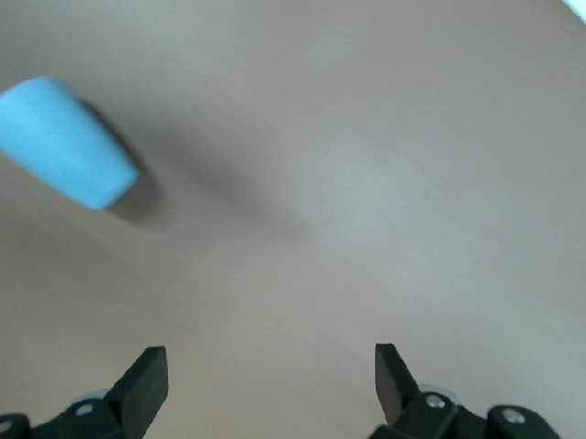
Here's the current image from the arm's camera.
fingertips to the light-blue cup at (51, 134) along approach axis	0.130 meters.
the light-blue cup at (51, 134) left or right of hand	Left.
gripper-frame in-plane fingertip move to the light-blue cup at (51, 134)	0.181 meters left and 0.114 meters up.
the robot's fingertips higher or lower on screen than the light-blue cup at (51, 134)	Lower.
